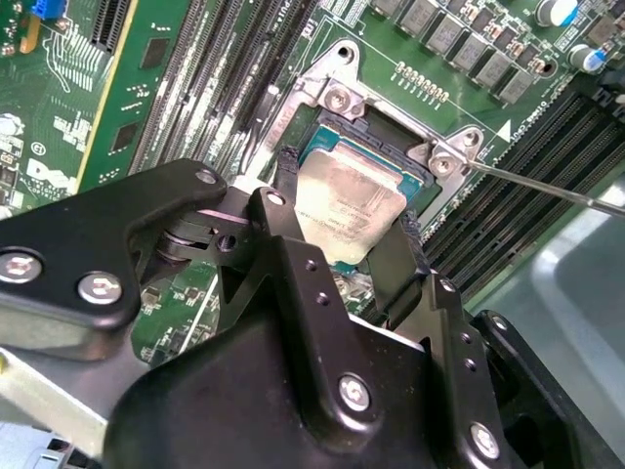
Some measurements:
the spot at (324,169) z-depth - 0.138 m
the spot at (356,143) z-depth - 0.139 m
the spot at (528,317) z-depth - 0.164 m
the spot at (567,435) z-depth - 0.082 m
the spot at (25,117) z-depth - 0.140 m
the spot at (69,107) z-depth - 0.138 m
